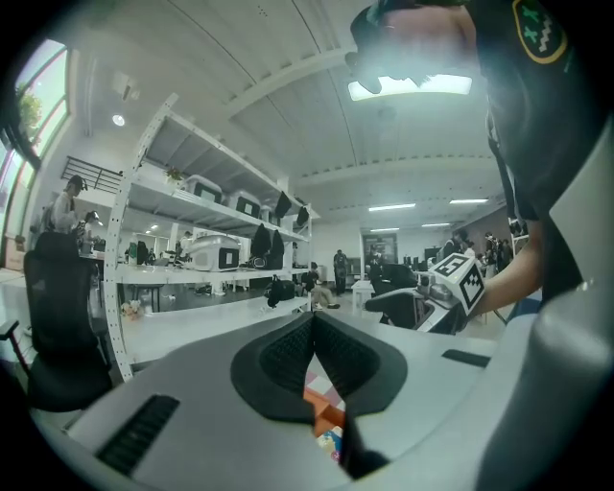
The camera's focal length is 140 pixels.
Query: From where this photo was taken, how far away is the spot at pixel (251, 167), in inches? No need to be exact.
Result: It's 42 inches away.
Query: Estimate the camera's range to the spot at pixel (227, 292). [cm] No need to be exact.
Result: 329 centimeters.
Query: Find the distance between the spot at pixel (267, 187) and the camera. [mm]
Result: Estimated at 1360 millimeters.
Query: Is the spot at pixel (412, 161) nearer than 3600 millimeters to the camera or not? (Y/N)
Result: Y
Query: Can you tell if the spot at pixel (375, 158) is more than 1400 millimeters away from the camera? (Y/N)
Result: Y
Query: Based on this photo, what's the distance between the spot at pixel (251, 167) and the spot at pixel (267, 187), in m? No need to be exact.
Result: That's roughly 0.30 meters.
